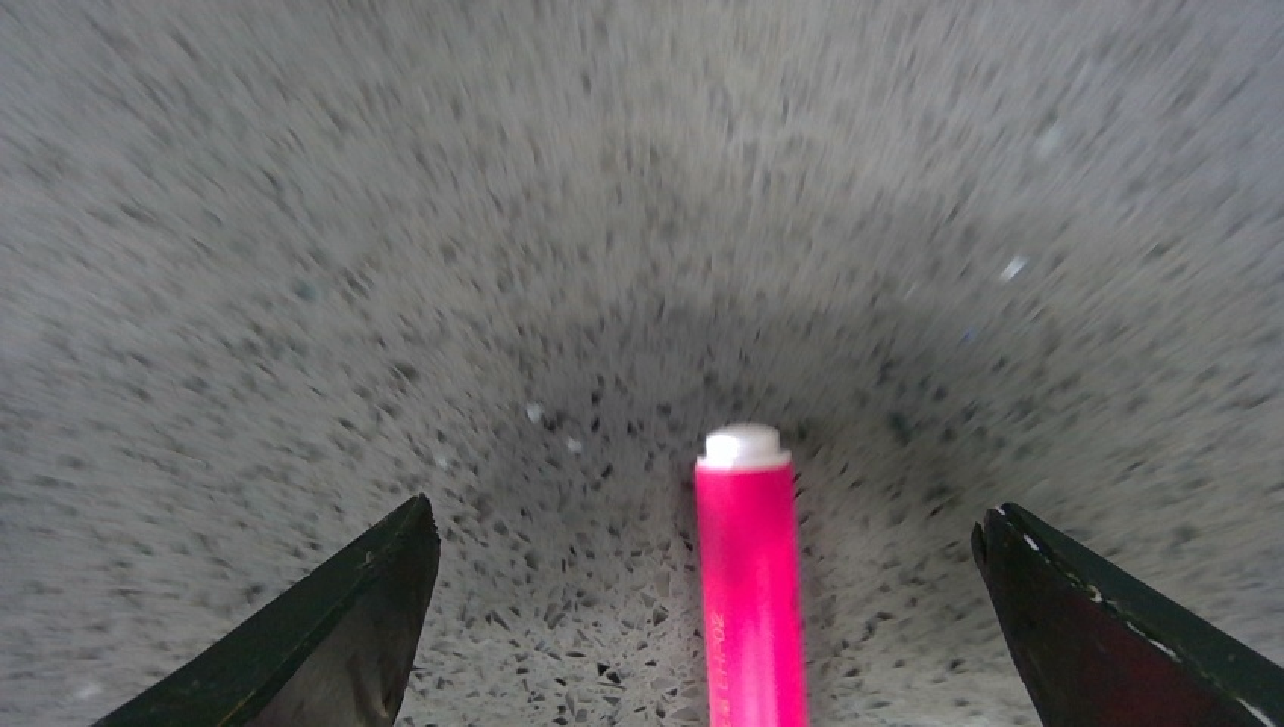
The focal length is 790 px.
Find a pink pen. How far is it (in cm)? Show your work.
Location: (750, 591)
Endpoints: (701, 579), (798, 573)
Size in the image = sqrt((798 - 701)**2 + (579 - 573)**2) = 97 px
Actual size ~ 1.4 cm
Depth = focal length * actual size / size in the image = 790 * 1.4 / 97 = 11.4 cm
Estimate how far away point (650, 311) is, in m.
0.120
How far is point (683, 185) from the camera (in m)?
0.119
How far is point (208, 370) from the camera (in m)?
0.124
